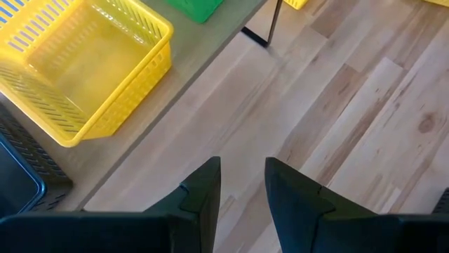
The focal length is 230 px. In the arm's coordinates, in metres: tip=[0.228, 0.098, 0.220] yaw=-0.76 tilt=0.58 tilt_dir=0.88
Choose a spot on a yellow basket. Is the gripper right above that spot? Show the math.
Yellow basket: pixel (86, 62)
Spot straight below the gripper: (240, 176)
Offset right in the picture ≈ -0.156 m
Offset up in the picture ≈ 0.109 m
Picture right, in the arm's axes = (cos(yaw), sin(yaw)) = (cos(-0.76), sin(-0.76)) = (0.725, -0.689)
Picture up, in the arm's axes = (-sin(yaw), cos(yaw)) = (0.689, 0.725)
Move = offset right · picture right + offset up · picture up = -0.156 · (0.725, -0.689) + 0.109 · (0.689, 0.725) = (-0.038, 0.187) m
New position = tip + move = (0.228, 0.098) + (-0.038, 0.187) = (0.190, 0.285) m
Distance to move = √((-0.038)² + 0.187²) = 0.191 m
Lined up (within 0.02 m)? 0.191 ≥ 0.02, so no
